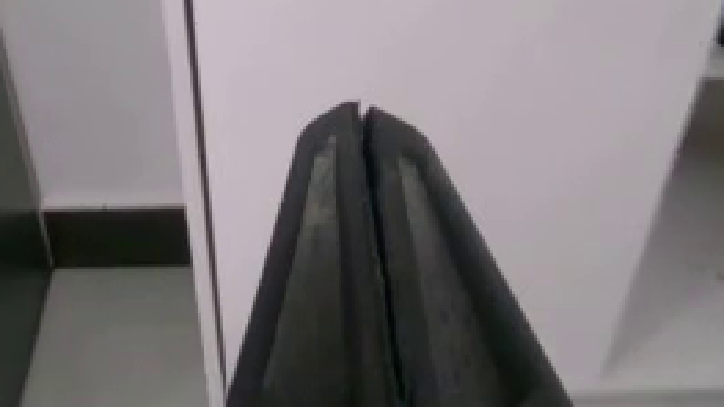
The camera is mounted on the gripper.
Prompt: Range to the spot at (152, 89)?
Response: 0.719m

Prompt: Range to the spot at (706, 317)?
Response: 0.642m

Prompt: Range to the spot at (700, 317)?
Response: 0.642m

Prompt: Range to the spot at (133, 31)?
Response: 0.684m

